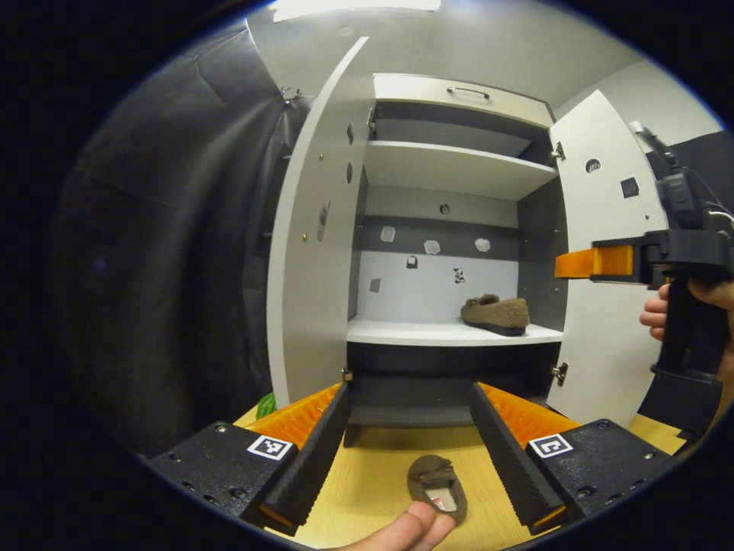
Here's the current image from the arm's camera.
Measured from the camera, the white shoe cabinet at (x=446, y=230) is 66.4 cm away.
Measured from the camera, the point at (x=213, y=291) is 58.8 cm away.
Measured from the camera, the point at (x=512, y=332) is 40.3 cm away.
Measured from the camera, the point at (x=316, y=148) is 20.6 cm away.
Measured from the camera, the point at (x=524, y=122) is 41.0 cm away.
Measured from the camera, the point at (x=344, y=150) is 29.6 cm away.
